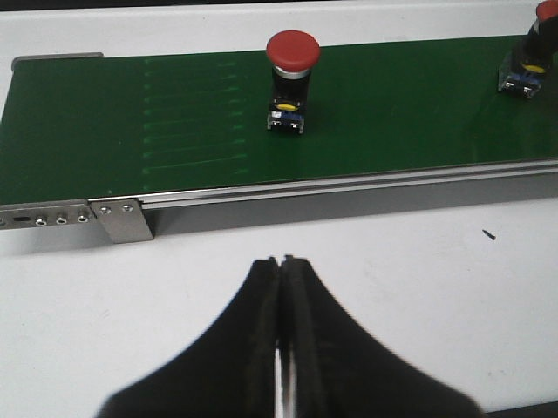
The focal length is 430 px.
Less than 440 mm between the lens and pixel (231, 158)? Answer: yes
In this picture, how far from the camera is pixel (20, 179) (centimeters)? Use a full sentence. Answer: The distance from the camera to pixel (20, 179) is 31.7 cm.
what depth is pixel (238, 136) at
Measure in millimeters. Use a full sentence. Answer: In camera coordinates, pixel (238, 136) has a depth of 348 mm.
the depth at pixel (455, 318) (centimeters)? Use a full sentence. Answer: The z-distance from the camera to pixel (455, 318) is 34.7 cm.
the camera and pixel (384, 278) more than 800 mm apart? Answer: no
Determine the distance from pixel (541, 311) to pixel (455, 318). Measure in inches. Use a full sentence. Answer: Pixel (541, 311) and pixel (455, 318) sit about 2.9 in from each other.
